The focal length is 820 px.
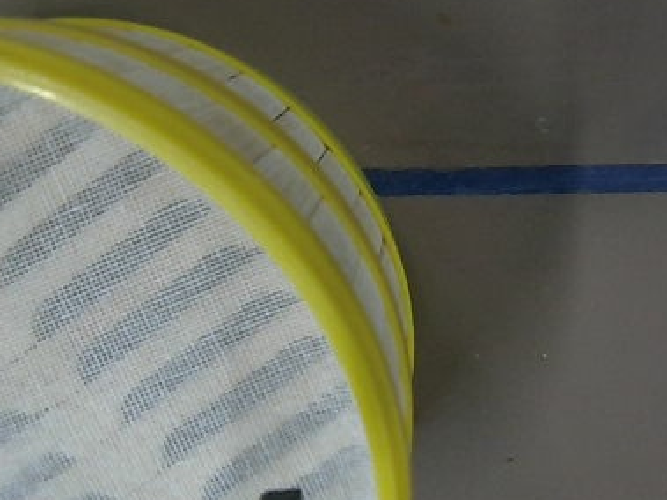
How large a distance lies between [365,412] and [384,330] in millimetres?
31

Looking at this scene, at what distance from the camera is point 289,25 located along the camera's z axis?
10.84 inches

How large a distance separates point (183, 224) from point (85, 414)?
5.9 cm

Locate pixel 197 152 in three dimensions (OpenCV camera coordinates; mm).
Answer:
(-27, -20, 168)

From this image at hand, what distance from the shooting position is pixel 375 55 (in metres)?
0.275

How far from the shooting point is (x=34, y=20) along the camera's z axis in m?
0.282

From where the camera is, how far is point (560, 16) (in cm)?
26.5

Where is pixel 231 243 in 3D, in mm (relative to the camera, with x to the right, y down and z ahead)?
(-25, -2, 206)

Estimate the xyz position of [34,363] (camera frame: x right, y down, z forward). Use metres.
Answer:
(-0.076, 0.029, 0.221)

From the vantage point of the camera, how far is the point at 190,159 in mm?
166

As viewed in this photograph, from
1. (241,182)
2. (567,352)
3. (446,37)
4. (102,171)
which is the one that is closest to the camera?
(241,182)

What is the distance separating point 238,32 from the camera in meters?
0.278

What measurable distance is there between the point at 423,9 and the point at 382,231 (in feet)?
0.248

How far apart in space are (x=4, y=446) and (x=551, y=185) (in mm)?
186

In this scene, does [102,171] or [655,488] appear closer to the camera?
[102,171]

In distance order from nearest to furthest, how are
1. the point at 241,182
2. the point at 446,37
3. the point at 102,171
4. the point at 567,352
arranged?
1. the point at 241,182
2. the point at 102,171
3. the point at 446,37
4. the point at 567,352

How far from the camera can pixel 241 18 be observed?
0.276 m

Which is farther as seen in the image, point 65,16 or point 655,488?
point 655,488

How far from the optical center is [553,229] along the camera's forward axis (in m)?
0.284

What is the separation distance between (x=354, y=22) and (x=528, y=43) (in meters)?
0.059

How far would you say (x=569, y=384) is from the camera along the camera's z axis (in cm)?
29.9

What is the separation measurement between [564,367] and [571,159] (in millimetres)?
78

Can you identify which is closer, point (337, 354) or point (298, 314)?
point (337, 354)
